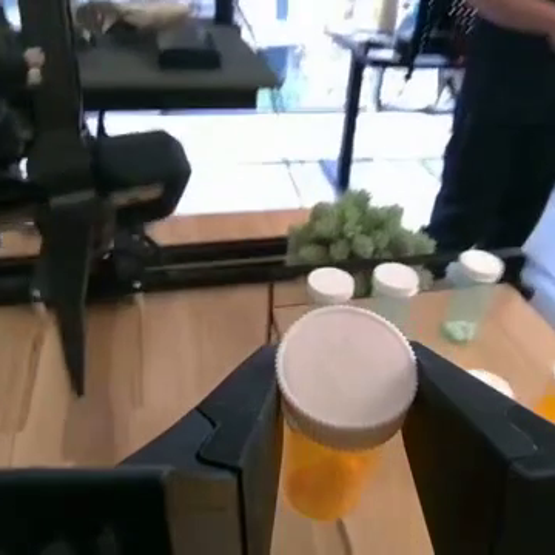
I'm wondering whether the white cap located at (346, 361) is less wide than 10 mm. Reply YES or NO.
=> NO
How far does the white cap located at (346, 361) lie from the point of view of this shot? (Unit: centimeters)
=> 9.1
